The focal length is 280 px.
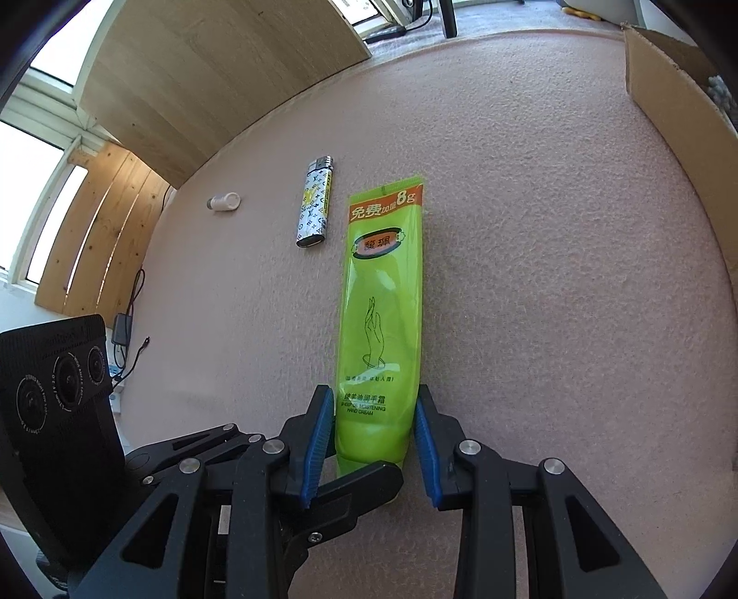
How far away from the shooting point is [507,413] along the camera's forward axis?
10.5cm

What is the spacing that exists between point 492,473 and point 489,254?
99 millimetres

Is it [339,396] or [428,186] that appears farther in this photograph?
[428,186]

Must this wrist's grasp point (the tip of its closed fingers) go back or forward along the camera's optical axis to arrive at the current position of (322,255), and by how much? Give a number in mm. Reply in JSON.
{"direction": "forward", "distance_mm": 54}

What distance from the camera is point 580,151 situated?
4.19 inches

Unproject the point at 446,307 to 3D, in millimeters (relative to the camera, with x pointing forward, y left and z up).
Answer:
(132, -36, 6)

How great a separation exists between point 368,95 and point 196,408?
35.1 cm

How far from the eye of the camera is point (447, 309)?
13.1cm

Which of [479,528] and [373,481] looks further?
[373,481]

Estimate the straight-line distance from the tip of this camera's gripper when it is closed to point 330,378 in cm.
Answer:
3.5

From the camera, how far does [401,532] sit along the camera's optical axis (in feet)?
0.366

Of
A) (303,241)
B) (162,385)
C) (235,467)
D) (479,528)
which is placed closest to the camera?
(479,528)

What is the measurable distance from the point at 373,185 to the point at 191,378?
247mm

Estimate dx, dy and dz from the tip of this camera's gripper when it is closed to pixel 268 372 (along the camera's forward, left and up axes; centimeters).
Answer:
(5.4, 7.0, 0.1)

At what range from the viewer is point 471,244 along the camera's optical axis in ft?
0.433

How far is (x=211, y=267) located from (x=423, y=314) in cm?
25.1

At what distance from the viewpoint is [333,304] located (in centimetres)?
16.8

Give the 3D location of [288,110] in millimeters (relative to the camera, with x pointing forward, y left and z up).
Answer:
(305, 113, 291)

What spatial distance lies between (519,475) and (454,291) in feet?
0.289

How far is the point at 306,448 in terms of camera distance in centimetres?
7.9

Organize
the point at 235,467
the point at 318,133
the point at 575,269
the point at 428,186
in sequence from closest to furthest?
the point at 235,467, the point at 575,269, the point at 428,186, the point at 318,133

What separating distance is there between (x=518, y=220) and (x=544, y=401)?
8.6 centimetres

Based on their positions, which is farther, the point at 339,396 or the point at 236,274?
the point at 236,274

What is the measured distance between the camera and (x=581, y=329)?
96 mm

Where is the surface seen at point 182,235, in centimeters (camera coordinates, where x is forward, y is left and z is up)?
(37.7, 30.8, 13.9)

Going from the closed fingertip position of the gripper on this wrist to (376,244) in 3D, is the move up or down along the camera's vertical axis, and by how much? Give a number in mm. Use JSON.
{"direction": "up", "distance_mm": 71}

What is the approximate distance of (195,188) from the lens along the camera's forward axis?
1.388 feet
